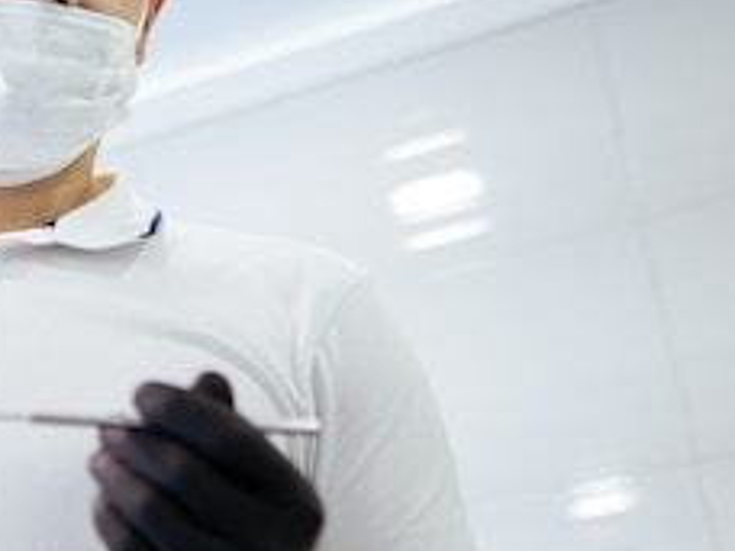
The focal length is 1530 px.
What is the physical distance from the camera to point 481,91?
2335mm

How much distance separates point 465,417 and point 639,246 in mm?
332

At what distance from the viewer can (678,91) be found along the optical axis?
2.25 meters

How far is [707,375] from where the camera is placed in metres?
2.10

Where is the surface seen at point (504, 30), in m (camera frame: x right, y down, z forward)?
(0.20, -0.36, 2.35)

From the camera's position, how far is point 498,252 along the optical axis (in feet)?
7.38

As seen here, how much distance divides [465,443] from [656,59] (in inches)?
23.9

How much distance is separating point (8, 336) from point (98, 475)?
9.9 inches

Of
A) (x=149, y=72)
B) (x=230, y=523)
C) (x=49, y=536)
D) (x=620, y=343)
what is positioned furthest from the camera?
(x=149, y=72)

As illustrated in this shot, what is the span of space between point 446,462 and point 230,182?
5.31 ft

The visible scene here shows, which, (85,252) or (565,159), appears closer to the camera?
(85,252)

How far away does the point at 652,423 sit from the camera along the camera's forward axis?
210cm

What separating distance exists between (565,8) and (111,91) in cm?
139

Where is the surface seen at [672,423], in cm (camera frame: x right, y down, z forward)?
(39, 20, 209)

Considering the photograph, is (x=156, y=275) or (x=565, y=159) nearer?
(x=156, y=275)

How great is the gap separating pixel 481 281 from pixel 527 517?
0.35 metres

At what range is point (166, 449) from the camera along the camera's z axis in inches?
24.0

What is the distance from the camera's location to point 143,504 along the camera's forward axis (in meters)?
0.61

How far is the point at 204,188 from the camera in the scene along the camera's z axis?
2.48 meters

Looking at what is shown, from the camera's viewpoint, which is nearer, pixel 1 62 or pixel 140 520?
pixel 140 520

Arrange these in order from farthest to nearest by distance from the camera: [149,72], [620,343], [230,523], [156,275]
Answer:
[149,72]
[620,343]
[156,275]
[230,523]

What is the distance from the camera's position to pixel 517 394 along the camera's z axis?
2.17m

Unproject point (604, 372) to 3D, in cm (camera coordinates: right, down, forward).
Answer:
(31, 13, 215)
